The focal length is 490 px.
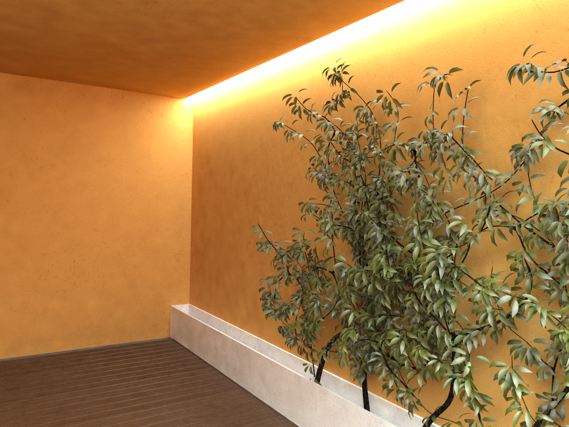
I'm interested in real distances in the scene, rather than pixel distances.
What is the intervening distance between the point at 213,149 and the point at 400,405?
3.58 metres

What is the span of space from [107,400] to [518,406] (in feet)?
10.8

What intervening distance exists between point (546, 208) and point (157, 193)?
469 centimetres

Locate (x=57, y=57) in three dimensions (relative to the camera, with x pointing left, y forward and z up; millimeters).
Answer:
(2080, 4515, 1428)

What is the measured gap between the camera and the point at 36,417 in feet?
12.5

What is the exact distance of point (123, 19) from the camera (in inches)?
139

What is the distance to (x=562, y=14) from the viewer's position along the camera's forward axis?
7.81 ft

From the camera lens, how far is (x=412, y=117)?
3178 mm

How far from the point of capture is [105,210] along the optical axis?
573 centimetres

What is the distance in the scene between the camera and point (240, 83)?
5.19 meters

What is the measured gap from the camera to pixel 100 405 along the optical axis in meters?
4.08

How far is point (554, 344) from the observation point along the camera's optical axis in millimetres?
2273

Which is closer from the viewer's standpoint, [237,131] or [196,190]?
[237,131]

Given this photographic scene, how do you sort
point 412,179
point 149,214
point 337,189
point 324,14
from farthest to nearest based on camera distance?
point 149,214 → point 337,189 → point 324,14 → point 412,179

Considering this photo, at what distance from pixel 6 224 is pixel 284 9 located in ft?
12.5

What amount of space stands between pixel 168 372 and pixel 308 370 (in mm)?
1600

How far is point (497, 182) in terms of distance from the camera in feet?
8.73

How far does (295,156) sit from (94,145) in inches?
104

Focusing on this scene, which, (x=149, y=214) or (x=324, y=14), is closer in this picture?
(x=324, y=14)

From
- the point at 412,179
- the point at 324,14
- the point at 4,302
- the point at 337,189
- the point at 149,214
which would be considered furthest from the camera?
the point at 149,214

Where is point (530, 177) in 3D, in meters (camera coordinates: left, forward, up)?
(-1.18, 2.36, 0.17)

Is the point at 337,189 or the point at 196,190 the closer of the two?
the point at 337,189

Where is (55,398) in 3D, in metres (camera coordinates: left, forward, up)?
(1.94, 4.18, -1.57)
